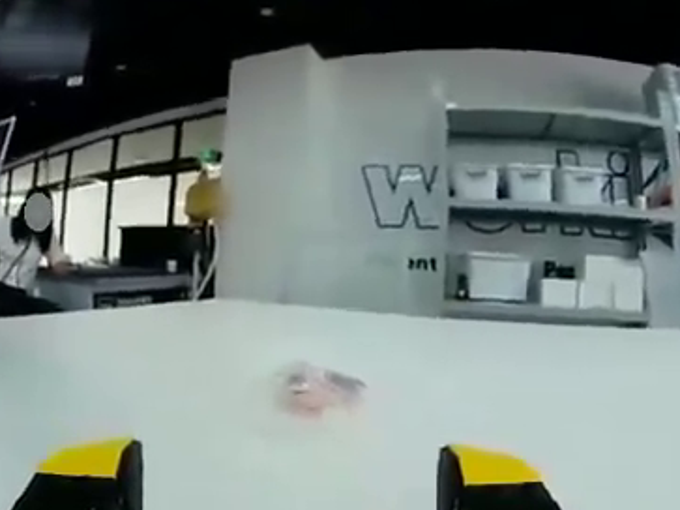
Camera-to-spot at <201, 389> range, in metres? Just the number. 0.37
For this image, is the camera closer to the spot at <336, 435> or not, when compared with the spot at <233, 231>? Yes
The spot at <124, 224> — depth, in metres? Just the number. 4.12
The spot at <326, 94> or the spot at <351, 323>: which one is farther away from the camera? spot at <326, 94>
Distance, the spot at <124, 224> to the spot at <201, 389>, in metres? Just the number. 4.46
